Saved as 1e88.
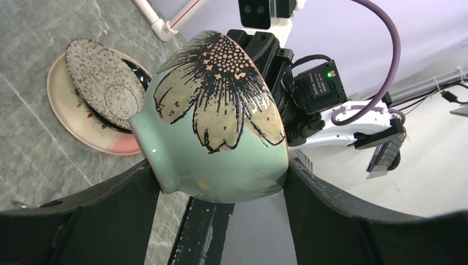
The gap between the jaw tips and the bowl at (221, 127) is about 0.04 m.
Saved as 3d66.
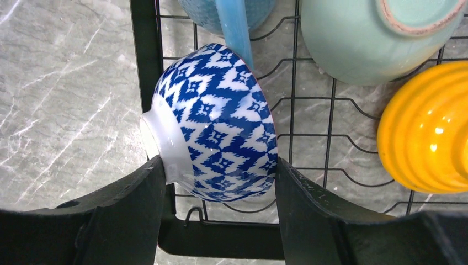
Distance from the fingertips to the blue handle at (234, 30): 0.08 m.
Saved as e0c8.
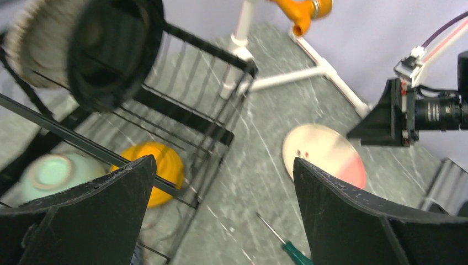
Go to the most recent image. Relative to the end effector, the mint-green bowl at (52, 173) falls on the left.
